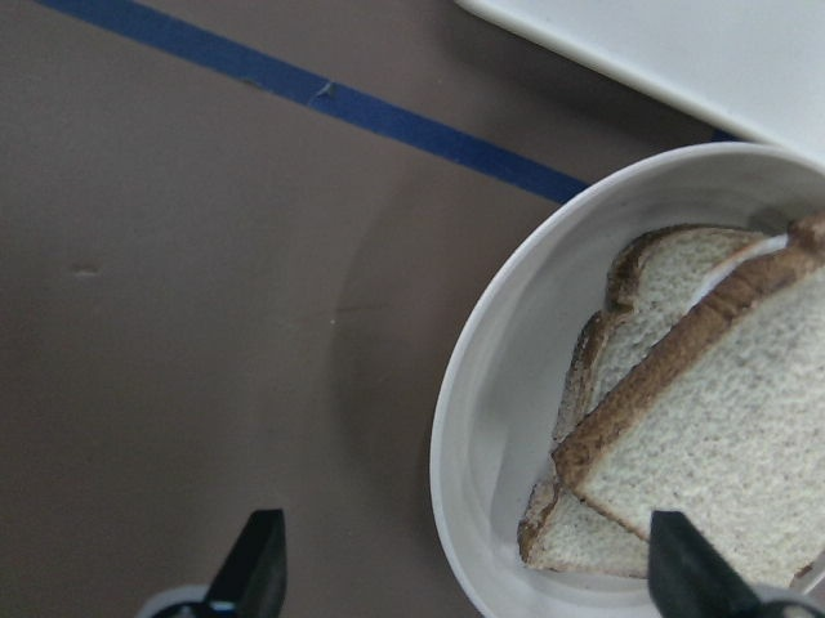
To centre the bread @ (709,431) by trimming the frame, which side should I trim, left or right?
[1] right
[2] left

2

In the camera view, which side of the bread @ (709,431), right or left, faces toward the gripper?
[1] right
[2] left

2

